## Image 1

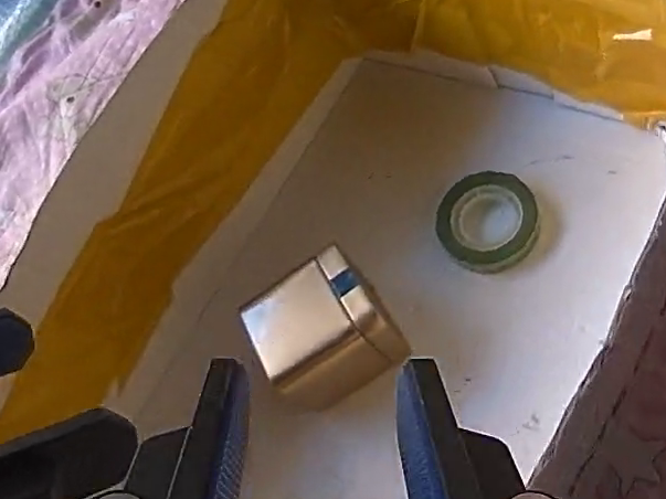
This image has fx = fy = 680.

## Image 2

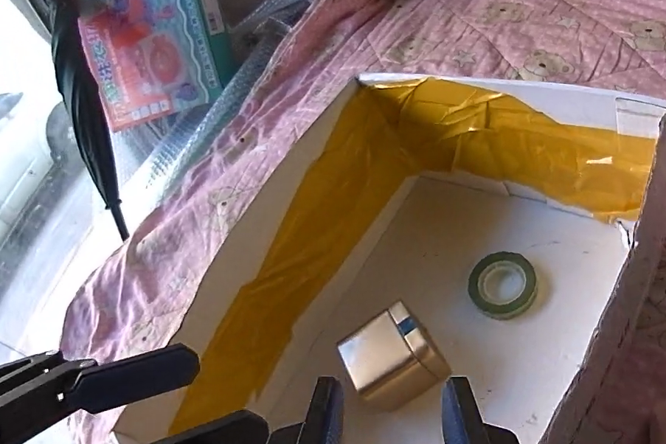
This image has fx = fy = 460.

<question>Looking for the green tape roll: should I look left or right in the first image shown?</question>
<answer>right</answer>
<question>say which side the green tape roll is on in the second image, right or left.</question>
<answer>right</answer>
